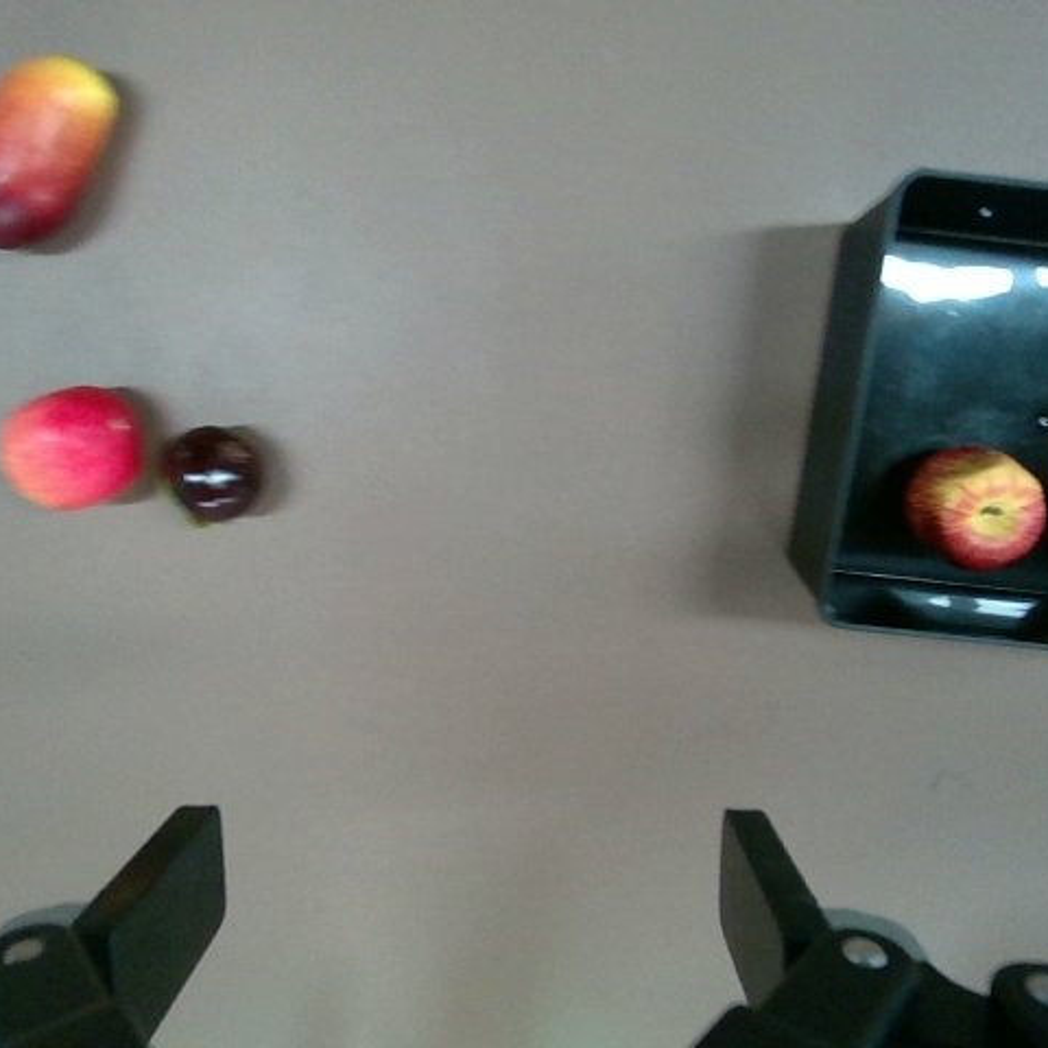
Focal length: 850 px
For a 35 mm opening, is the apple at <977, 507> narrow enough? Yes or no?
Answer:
No.
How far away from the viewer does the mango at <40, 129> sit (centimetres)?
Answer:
47.3
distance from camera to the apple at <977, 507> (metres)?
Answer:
0.490
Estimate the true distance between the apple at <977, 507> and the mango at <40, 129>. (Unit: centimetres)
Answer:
57.7
